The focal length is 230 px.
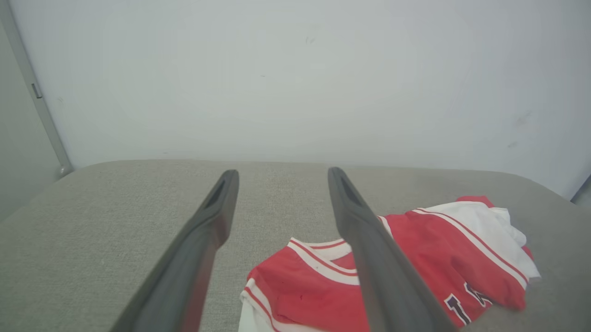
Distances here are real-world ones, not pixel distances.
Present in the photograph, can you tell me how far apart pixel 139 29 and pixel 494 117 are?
100.4cm

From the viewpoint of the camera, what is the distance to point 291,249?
0.808ft

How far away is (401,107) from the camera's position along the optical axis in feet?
2.093

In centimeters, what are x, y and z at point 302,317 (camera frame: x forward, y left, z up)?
(20.9, -0.8, -14.8)

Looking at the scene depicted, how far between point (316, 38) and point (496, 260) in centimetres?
52.7

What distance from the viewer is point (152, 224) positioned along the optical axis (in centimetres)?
30.5

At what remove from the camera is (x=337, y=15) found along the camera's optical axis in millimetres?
516

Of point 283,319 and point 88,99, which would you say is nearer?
point 283,319

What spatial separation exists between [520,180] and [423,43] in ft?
1.404

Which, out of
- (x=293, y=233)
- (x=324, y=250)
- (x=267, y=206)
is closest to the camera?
(x=324, y=250)

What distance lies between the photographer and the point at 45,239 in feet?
0.897

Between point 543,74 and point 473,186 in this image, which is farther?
point 543,74

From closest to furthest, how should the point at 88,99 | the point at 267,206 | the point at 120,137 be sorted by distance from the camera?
1. the point at 267,206
2. the point at 88,99
3. the point at 120,137

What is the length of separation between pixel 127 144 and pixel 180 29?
0.342m

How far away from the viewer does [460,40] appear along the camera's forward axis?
56.7 cm

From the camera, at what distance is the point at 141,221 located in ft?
1.013

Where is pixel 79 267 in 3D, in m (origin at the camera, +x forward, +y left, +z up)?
(0.243, 0.241, -0.121)

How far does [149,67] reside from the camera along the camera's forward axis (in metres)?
0.531

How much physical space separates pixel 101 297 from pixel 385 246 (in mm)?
291

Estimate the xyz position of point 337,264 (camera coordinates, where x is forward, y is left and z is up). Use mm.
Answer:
(255, -49, -119)

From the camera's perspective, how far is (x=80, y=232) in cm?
28.6

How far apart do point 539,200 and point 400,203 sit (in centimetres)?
35.6

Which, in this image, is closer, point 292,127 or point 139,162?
point 139,162
